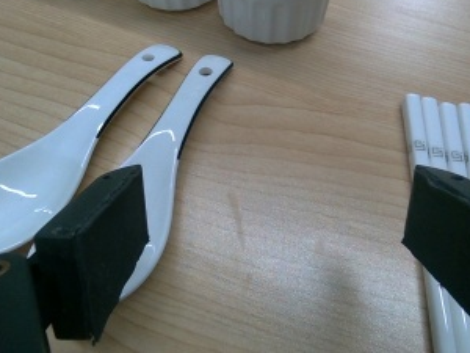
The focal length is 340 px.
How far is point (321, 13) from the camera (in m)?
0.18
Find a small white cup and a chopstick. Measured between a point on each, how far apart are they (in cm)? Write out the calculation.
Small white cup: at (271, 7), depth ≈ 16.4 cm
Chopstick: at (437, 148), depth ≈ 14.9 cm
Gap across the image ≈ 10.0 cm
Depth gap = 16.4 - 14.9 = 1.5 cm
Distance = √(gap across the image² + depth gap²) = √(10.0² + 1.5²) = 10.1 cm
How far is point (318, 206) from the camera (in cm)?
14.2
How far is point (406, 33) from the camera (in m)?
0.20
